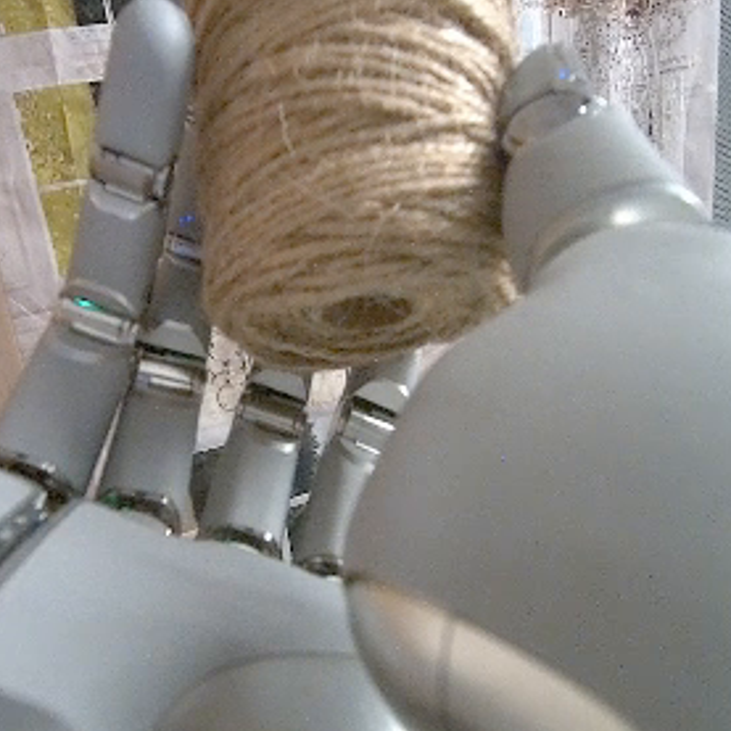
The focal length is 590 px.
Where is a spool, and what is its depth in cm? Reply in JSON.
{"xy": [347, 130], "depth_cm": 9.2}
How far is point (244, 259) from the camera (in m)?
0.10
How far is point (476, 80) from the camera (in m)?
0.10
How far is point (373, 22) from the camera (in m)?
0.09
